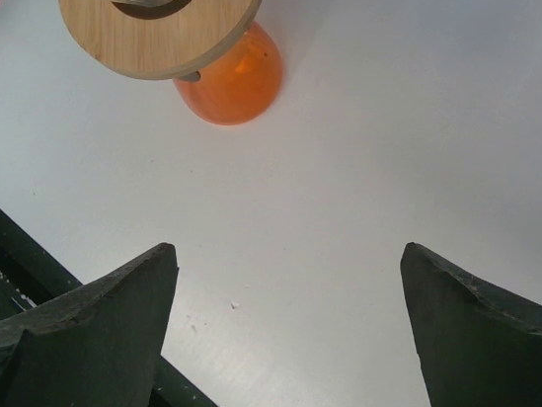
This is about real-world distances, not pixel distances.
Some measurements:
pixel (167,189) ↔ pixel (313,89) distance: 5.9 inches
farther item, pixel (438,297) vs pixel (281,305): pixel (281,305)
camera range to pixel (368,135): 13.3 inches
